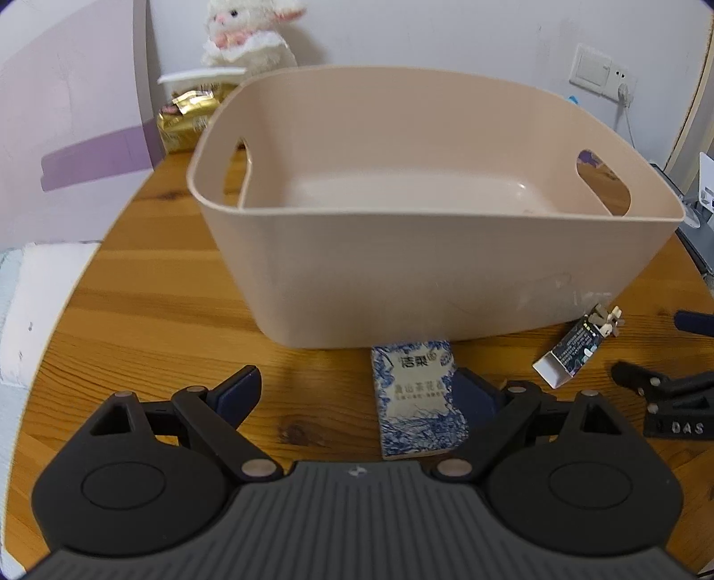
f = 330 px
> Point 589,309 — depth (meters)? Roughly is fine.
0.19 meters
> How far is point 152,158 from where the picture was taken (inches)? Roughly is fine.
20 inches
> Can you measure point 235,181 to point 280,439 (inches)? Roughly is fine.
11 inches
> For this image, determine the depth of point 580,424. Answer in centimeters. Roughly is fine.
7 centimeters
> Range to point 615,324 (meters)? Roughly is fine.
0.20 meters
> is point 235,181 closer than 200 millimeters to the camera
No
